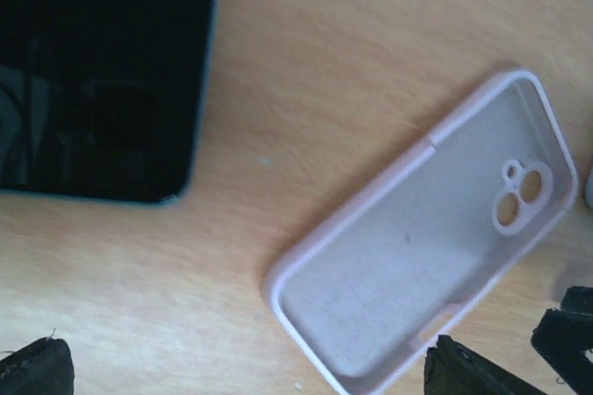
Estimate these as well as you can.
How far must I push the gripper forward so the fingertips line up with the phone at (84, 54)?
6.2 cm
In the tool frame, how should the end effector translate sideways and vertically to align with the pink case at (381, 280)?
Right: 5.8 cm, down: 3.4 cm
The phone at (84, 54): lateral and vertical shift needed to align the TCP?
Left: 5.0 cm, up: 6.1 cm
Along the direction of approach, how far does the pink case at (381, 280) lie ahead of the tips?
8.4 cm
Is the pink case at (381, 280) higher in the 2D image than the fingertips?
Yes
